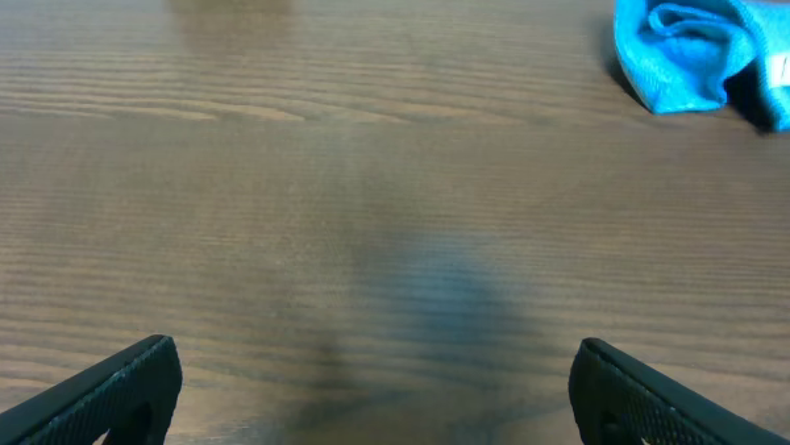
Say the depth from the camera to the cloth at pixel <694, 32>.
31.3cm
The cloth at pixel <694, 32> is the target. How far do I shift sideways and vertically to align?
23.8cm right / 5.2cm up
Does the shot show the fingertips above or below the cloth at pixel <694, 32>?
below
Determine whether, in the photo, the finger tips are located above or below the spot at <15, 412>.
above
